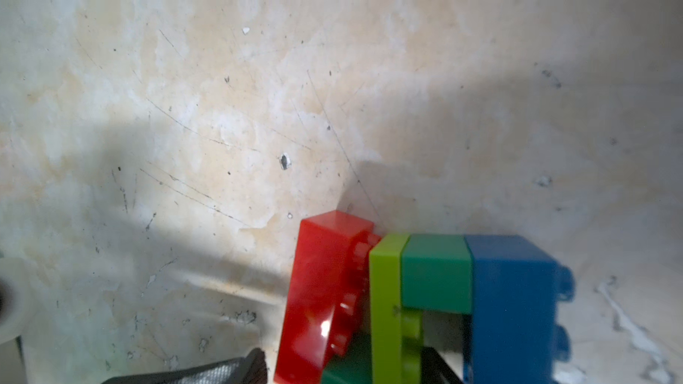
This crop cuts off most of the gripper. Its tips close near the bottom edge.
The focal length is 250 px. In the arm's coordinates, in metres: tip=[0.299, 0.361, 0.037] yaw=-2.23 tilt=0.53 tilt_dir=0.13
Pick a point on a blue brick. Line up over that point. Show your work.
Blue brick: pixel (516, 330)
Going straight down, the gripper lands at: (336, 361)
Gap right in the image ≈ 0.054 m
Gap up in the image ≈ 0.027 m
Image right, in the arm's axes = (cos(yaw), sin(yaw)) = (cos(-2.23), sin(-2.23)) = (-0.612, -0.790)
Image up, in the arm's axes = (-sin(yaw), cos(yaw)) = (0.790, -0.612)
Move = gap right × image right + gap up × image up = 0.054 × (-0.612, -0.790) + 0.027 × (0.790, -0.612) = (-0.012, -0.059) m
Goal = tip + move = (0.299, 0.361) + (-0.012, -0.059) = (0.287, 0.302) m
Distance to move = √((-0.012)² + (-0.059)²) = 0.060 m
Lined up to begin with (within 0.02 m)? 0.060 ≥ 0.02, so no
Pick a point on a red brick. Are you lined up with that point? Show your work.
Red brick: pixel (314, 303)
Going straight down, the gripper lands at: (336, 361)
Gap right in the image ≈ -0.007 m
Gap up in the image ≈ 0.022 m
Image right, in the arm's axes = (cos(yaw), sin(yaw)) = (cos(-2.23), sin(-2.23)) = (-0.612, -0.790)
Image up, in the arm's axes = (-sin(yaw), cos(yaw)) = (0.790, -0.612)
Move = gap right × image right + gap up × image up = -0.007 × (-0.612, -0.790) + 0.022 × (0.790, -0.612) = (0.022, -0.008) m
Goal = tip + move = (0.299, 0.361) + (0.022, -0.008) = (0.321, 0.353) m
Distance to move = √(0.022² + (-0.008)²) = 0.023 m
Lined up (within 0.02 m)? 0.023 ≥ 0.02, so no
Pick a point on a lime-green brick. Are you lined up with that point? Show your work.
Lime-green brick: pixel (386, 330)
Going straight down, the gripper lands at: (336, 361)
Gap right in the image ≈ 0.020 m
Gap up in the image ≈ 0.020 m
Image right, in the arm's axes = (cos(yaw), sin(yaw)) = (cos(-2.23), sin(-2.23)) = (-0.612, -0.790)
Image up, in the arm's axes = (-sin(yaw), cos(yaw)) = (0.790, -0.612)
Move = gap right × image right + gap up × image up = 0.020 × (-0.612, -0.790) + 0.020 × (0.790, -0.612) = (0.004, -0.028) m
Goal = tip + move = (0.299, 0.361) + (0.004, -0.028) = (0.303, 0.333) m
Distance to move = √(0.004² + (-0.028)²) = 0.028 m
Lined up (within 0.02 m)? 0.028 ≥ 0.02, so no
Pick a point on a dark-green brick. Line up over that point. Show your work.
Dark-green brick: pixel (437, 272)
Going straight down, the gripper lands at: (336, 361)
Gap right in the image ≈ 0.033 m
Gap up in the image ≈ 0.039 m
Image right, in the arm's axes = (cos(yaw), sin(yaw)) = (cos(-2.23), sin(-2.23)) = (-0.612, -0.790)
Image up, in the arm's axes = (-sin(yaw), cos(yaw)) = (0.790, -0.612)
Move = gap right × image right + gap up × image up = 0.033 × (-0.612, -0.790) + 0.039 × (0.790, -0.612) = (0.011, -0.050) m
Goal = tip + move = (0.299, 0.361) + (0.011, -0.050) = (0.310, 0.311) m
Distance to move = √(0.011² + (-0.050)²) = 0.051 m
Lined up to begin with (within 0.02 m)? 0.051 ≥ 0.02, so no
